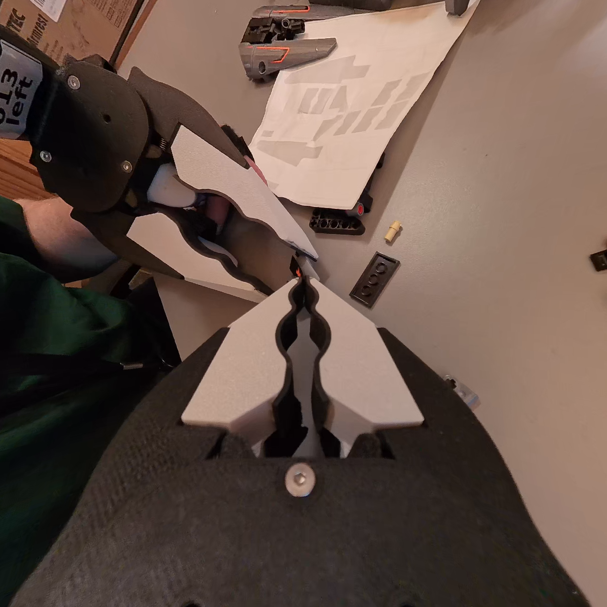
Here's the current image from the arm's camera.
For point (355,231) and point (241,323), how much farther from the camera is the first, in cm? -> 6.8
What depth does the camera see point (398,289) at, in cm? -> 14.9
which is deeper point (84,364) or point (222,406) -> point (84,364)
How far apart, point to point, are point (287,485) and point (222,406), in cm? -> 2.7
